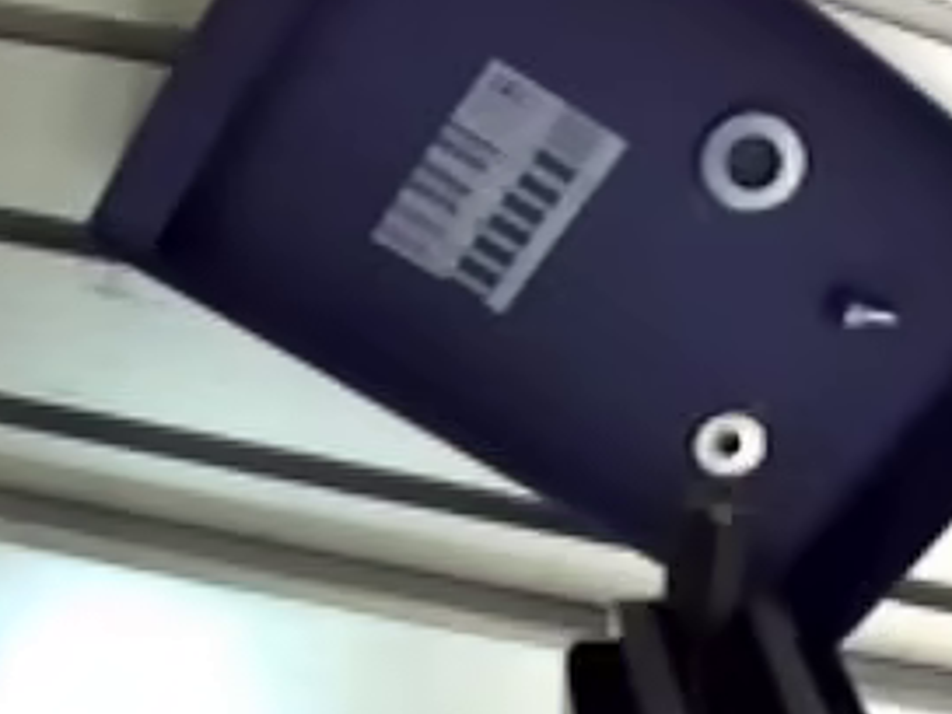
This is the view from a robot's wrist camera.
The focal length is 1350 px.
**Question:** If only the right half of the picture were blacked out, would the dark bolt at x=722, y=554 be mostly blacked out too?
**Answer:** yes

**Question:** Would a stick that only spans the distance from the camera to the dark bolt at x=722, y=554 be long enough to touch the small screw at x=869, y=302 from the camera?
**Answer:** no

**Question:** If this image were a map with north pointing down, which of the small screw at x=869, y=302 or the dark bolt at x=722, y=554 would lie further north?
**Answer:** the dark bolt

